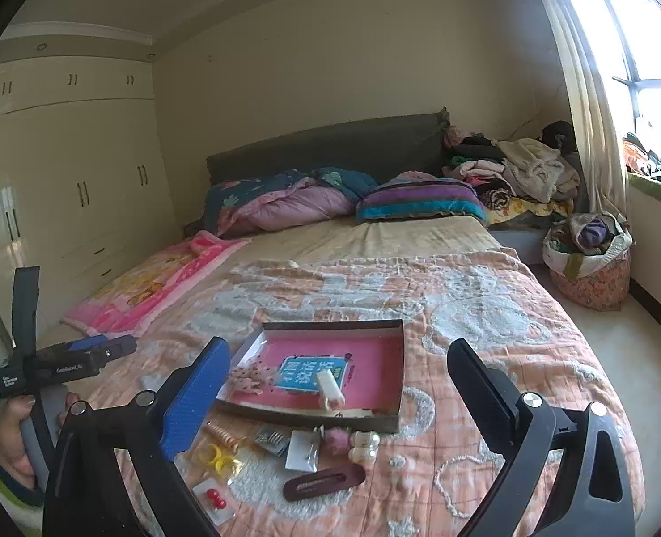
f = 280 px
pixel (190, 79) farther than pixel (509, 151) by: 2.2 feet
pixel (486, 61) ↔ pixel (259, 221) distance: 7.5 feet
pixel (286, 190)–pixel (509, 151) distance: 5.0 feet
distance from camera to pixel (259, 221): 4.9 feet
pixel (150, 77) or pixel (500, 179) nearer camera: pixel (500, 179)
sensor-to-pixel (486, 61) distance: 5.1 feet
